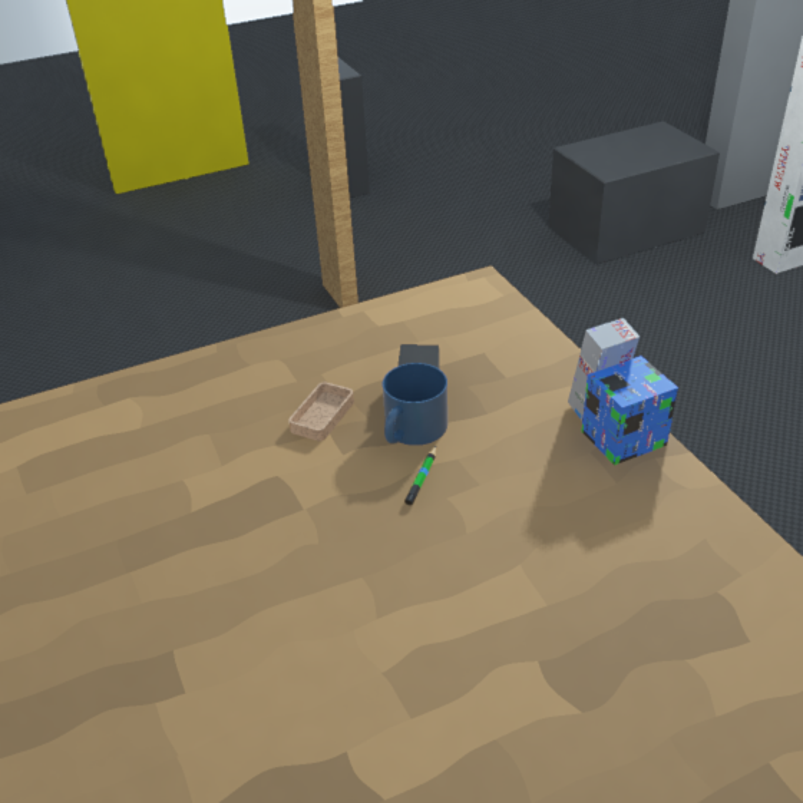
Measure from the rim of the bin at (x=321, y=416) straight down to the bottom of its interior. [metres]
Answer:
0.013 meters.
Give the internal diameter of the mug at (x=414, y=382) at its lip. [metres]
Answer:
0.068 meters.
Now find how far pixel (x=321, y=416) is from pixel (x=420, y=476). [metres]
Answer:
0.158 meters.
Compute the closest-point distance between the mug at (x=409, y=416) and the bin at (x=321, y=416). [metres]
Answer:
0.048 meters.
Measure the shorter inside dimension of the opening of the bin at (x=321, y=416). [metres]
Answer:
0.040 meters.
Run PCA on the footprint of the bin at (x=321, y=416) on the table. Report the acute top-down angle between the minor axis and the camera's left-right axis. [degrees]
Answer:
28 deg.
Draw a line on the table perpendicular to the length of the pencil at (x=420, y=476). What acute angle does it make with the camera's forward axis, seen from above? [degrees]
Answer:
70 deg.
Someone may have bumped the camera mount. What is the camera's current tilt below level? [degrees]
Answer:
39 deg.
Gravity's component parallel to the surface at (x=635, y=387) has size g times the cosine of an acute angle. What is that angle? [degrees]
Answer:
90 deg.
